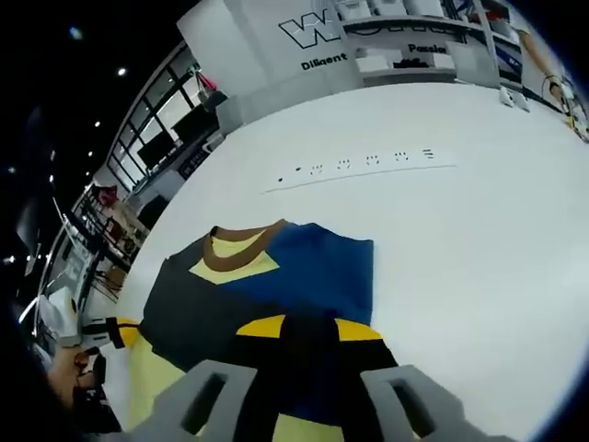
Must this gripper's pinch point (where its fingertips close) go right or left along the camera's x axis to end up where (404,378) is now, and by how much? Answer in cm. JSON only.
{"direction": "right", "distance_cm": 2.4}

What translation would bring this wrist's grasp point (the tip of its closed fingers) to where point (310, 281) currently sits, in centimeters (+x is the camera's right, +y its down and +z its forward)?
(-0.8, -1.2, 3.3)

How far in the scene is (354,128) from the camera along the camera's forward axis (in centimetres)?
34.2

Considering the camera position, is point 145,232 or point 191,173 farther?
point 145,232

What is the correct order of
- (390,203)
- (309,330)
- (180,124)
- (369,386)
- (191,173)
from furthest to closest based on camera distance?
1. (180,124)
2. (191,173)
3. (390,203)
4. (309,330)
5. (369,386)

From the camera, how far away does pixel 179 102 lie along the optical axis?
2.40 metres

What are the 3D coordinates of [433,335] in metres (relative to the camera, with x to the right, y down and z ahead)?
(0.088, 0.073, 0.098)

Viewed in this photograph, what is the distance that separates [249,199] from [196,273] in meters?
0.14

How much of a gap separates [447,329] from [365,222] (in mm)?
126

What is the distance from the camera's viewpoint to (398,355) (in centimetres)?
10.1

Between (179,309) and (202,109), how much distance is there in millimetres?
3238

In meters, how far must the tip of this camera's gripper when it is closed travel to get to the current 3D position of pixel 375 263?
0.06

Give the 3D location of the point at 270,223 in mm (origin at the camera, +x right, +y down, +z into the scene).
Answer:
(-46, -9, 242)

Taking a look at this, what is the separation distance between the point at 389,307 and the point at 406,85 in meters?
0.77

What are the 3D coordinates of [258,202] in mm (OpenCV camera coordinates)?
(-74, -43, 288)

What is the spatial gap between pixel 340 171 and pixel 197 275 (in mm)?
241

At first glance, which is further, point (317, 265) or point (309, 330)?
point (317, 265)

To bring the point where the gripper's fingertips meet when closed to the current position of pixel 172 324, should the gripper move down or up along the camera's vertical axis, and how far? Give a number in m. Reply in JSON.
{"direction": "down", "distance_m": 0.065}

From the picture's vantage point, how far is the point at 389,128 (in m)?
0.30

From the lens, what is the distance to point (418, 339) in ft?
0.34

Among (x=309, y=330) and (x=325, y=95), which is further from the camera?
(x=325, y=95)

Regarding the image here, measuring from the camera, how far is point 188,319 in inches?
7.12

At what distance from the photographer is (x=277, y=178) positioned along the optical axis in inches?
12.34

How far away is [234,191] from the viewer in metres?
0.35

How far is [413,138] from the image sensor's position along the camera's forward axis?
0.25 metres

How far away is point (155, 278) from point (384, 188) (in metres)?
0.39

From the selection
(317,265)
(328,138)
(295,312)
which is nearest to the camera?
(295,312)
